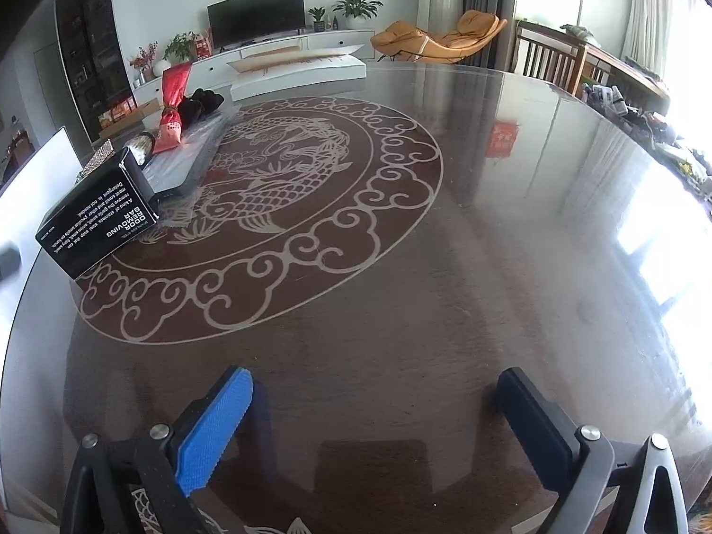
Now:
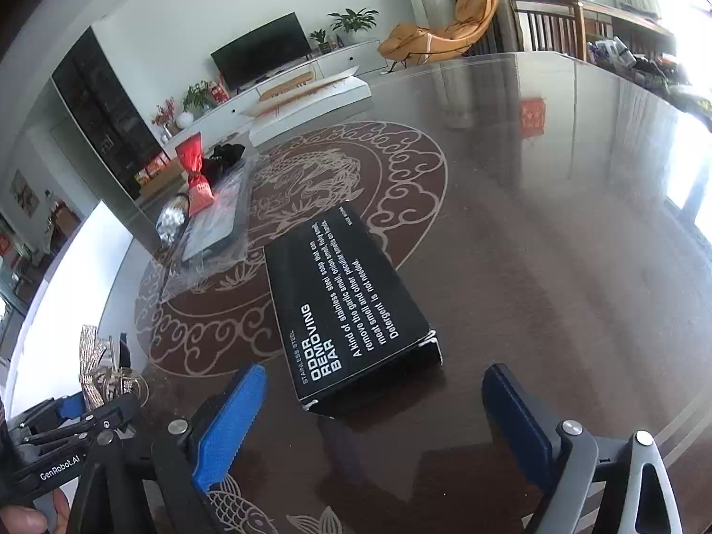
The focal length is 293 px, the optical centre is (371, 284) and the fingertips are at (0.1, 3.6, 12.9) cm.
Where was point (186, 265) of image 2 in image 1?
[136, 210]
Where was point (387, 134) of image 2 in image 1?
[380, 116]
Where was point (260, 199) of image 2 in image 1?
[232, 152]
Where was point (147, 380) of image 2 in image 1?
[76, 341]
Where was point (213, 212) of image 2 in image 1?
[175, 156]
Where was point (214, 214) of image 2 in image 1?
[175, 158]
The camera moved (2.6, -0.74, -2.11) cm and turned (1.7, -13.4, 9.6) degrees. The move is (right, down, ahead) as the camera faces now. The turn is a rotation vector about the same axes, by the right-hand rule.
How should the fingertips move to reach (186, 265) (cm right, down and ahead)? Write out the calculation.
Match in image 1: (136, 210)
Lens distortion: too large to triangulate
Estimated depth ≈ 25.8 cm
Right of the camera ≈ -19.2 cm
Down from the camera ≈ -2.0 cm
Offset = (right, down, depth) - fingertips = (-19.2, -2.0, 25.8) - (0.1, 3.6, 12.9) = (-19.3, -5.6, 12.9) cm
Would the fingertips close on that exact spot? no
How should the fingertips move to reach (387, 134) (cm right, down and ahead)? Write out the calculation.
Match in image 1: (380, 116)
Lens distortion: too large to triangulate
Estimated depth ≈ 29.0 cm
Right of the camera ≈ 1.7 cm
Down from the camera ≈ -16.5 cm
Offset = (right, down, depth) - fingertips = (1.7, -16.5, 29.0) - (0.1, 3.6, 12.9) = (1.6, -20.1, 16.1) cm
Would the fingertips close on that exact spot? no
